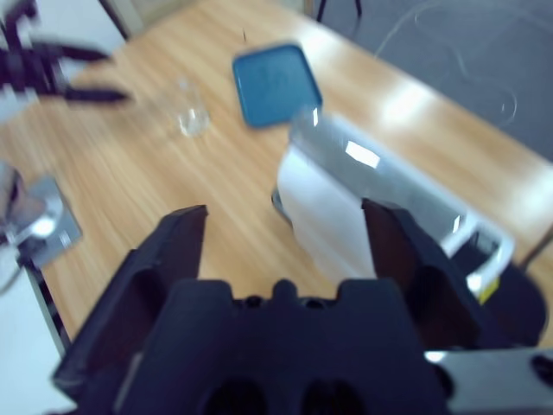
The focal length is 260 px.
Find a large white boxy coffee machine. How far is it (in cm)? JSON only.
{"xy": [333, 166], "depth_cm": 22.4}
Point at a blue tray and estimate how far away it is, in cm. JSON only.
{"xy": [275, 81], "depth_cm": 57.6}
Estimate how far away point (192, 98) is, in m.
0.584
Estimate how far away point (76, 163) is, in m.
0.548
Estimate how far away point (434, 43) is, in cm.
160.5
